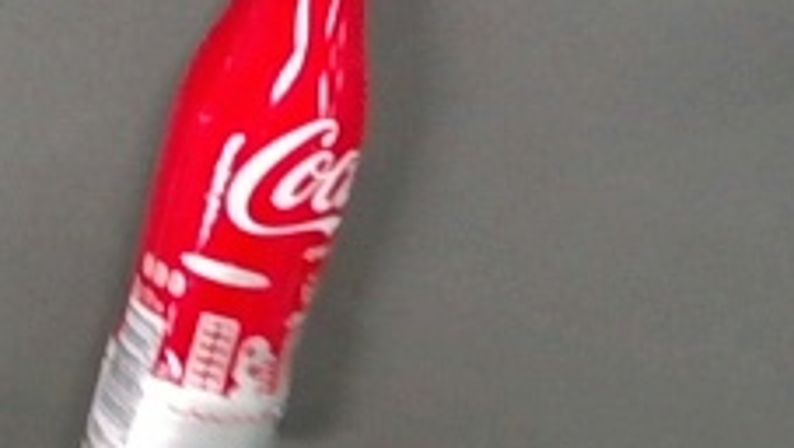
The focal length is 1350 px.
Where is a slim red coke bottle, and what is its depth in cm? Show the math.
Pixel: (267, 117)
Opposite edges: (167, 144), (349, 196)
Span in pixels = sqrt((349 - 167)^2 + (196 - 144)^2) = 189 px
Real span: about 4.7 cm
Depth = focal length * real span / span in pixels = 1350 * 4.7 / 189 = 33.6 cm
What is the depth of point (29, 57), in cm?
37.7
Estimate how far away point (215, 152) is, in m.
0.329
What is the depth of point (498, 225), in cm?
39.0
